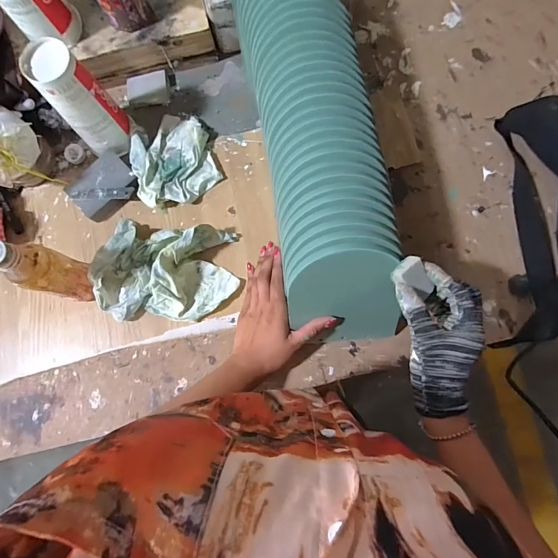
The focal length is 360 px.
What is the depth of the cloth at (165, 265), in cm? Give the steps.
Endpoints: (89, 279), (240, 279)
Actual size: about 21.9 cm
Apparent size = 240 - 89 = 151 px
Depth = focal length * actual size / apparent size = 360 * 21.9 / 151 = 52.2 cm
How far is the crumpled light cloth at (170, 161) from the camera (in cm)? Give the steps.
Endpoints: (132, 172), (222, 172)
Actual size: about 14.1 cm
Apparent size = 222 - 132 = 90 px
Depth = focal length * actual size / apparent size = 360 * 14.1 / 90 = 56.4 cm
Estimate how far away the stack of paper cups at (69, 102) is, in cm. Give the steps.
Endpoints: (28, 43), (127, 152)
Actual size: about 20.9 cm
Apparent size = sqrt((127 - 28)^2 + (152 - 43)^2) = 147 px
Depth = focal length * actual size / apparent size = 360 * 20.9 / 147 = 51.2 cm
